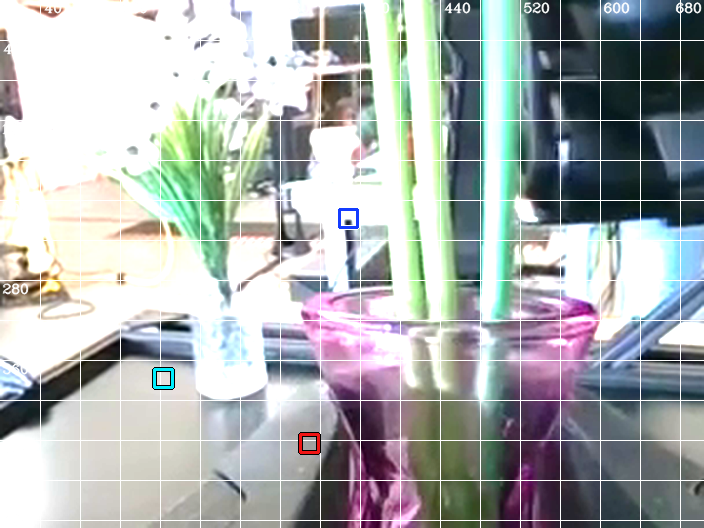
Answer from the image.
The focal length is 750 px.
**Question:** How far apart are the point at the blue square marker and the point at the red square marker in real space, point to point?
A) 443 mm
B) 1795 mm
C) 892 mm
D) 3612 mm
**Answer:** B

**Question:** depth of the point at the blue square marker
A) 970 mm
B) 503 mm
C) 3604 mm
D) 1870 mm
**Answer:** D

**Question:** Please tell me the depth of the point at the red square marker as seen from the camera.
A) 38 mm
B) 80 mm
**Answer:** B

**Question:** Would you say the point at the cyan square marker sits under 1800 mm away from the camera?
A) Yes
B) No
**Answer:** A

